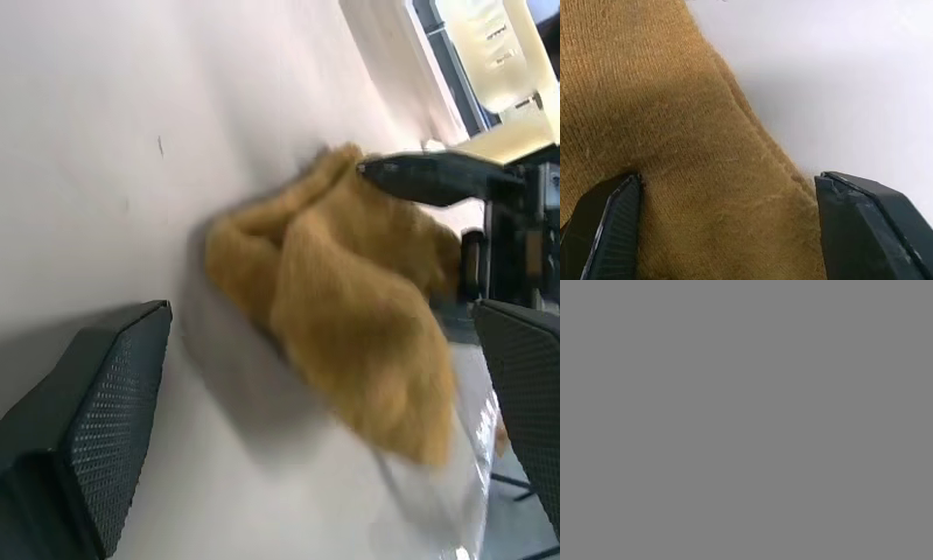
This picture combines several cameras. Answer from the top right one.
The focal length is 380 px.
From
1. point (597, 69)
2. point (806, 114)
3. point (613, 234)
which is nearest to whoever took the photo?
point (613, 234)

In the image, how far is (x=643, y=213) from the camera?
0.304 ft

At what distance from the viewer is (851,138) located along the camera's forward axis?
13.4 cm

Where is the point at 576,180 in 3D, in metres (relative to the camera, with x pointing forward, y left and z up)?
(0.089, 0.041, -0.010)

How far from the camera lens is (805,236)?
0.100m

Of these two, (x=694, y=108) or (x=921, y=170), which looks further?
(x=921, y=170)

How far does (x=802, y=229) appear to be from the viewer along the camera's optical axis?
0.101m

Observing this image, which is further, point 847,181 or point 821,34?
point 821,34

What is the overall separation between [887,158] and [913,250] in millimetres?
76

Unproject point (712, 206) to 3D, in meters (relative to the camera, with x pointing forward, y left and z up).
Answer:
(0.098, 0.009, -0.017)

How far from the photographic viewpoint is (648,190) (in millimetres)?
95

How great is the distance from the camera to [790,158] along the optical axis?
113mm

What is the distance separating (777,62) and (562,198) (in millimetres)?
83

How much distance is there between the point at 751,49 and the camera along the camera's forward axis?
5.11 inches

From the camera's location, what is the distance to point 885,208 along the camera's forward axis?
0.076 metres

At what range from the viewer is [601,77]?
0.095 meters

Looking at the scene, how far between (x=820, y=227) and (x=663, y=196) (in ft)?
0.126

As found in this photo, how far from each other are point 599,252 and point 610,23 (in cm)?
6.3

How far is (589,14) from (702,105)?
38 mm

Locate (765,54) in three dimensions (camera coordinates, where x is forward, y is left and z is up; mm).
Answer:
(133, -6, 29)

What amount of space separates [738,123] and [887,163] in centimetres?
5.9

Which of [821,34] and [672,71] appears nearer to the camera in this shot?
[672,71]

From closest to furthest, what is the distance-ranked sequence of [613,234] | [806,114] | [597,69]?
[613,234] < [597,69] < [806,114]
